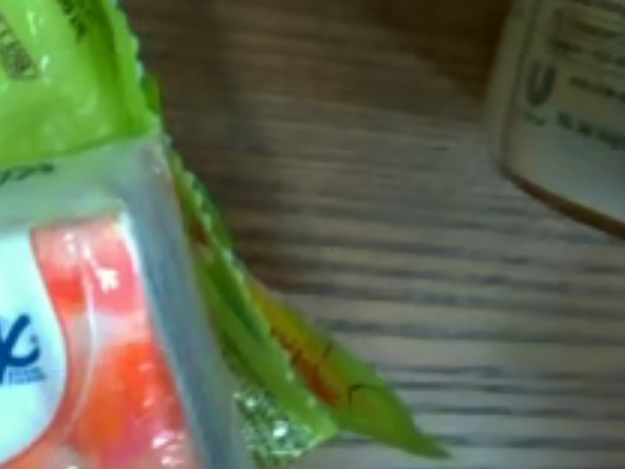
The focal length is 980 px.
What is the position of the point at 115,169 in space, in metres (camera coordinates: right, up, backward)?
(-0.022, 0.007, -0.107)

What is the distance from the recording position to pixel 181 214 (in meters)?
0.117

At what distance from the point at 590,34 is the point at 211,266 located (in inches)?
2.20

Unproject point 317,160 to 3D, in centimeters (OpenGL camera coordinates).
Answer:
(0.0, 1.2, -17.2)

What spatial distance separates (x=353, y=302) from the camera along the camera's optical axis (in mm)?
185

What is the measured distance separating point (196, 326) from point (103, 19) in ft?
0.130

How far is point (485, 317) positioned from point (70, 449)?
0.361ft

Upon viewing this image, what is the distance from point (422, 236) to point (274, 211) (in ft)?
0.096

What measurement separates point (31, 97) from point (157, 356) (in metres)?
0.039

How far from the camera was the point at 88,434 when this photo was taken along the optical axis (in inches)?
4.08

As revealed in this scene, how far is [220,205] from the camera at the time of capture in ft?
0.555

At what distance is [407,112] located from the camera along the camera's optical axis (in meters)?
0.173

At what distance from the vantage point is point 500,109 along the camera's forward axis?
14.7cm

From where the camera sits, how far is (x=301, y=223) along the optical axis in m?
0.175

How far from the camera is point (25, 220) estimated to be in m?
0.098

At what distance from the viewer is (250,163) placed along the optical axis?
168 millimetres

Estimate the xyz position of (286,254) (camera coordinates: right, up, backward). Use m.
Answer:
(-0.005, -0.004, -0.177)

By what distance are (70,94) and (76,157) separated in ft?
0.037
